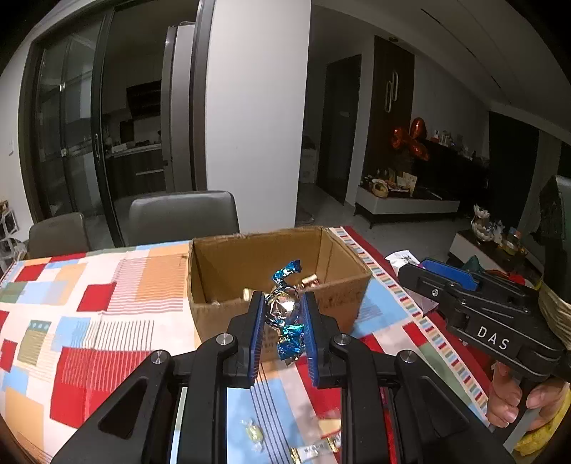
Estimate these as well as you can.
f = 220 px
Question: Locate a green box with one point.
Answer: I can't tell, because I don't see any green box.

